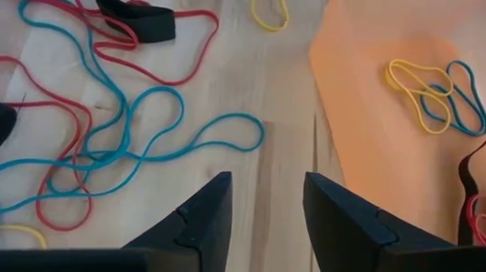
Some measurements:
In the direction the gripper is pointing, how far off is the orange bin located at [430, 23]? Looks like 206 mm.
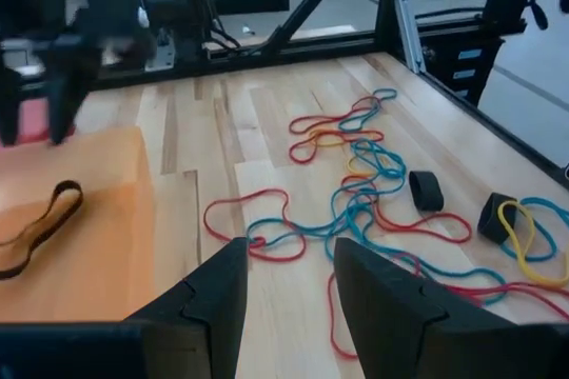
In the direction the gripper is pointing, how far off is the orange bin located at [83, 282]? Looks like 149 mm.
